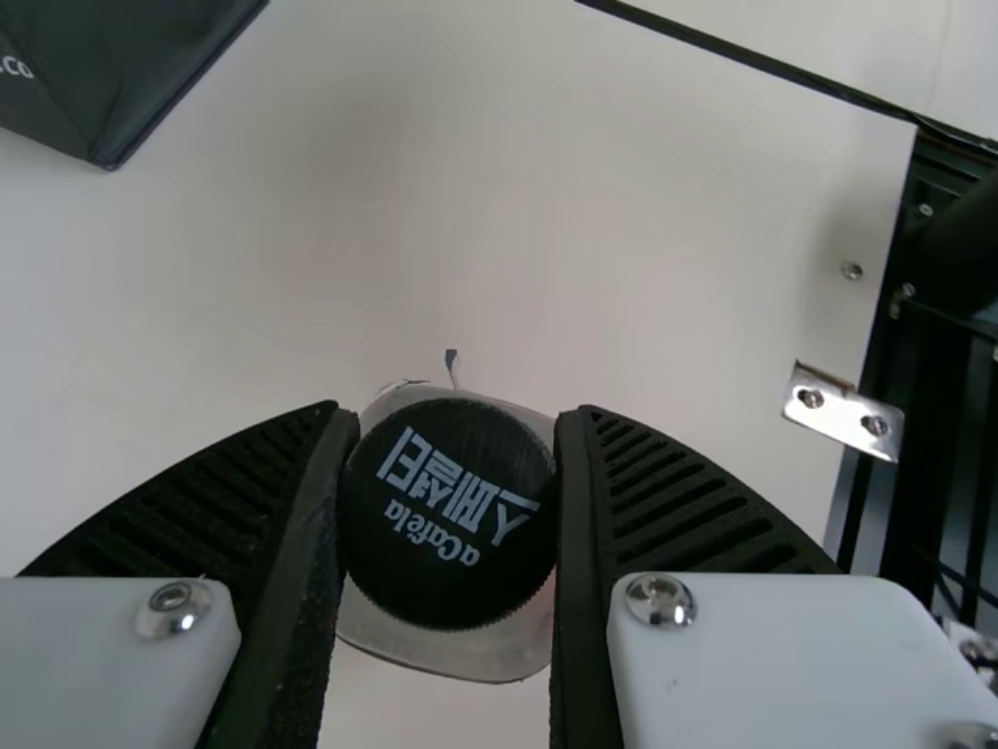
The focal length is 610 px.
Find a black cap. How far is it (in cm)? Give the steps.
Position in the image: (448, 498)
Edge pixels: (447, 398), (447, 628)
Size in pixels = 628 - 398 = 230 px
Physical size ≈ 3.9 cm
Distance = focal length × physical size / size in pixels = 610 × 3.9 / 230 = 10.3 cm
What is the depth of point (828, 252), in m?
0.398
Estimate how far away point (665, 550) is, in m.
0.082
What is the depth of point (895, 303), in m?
0.385
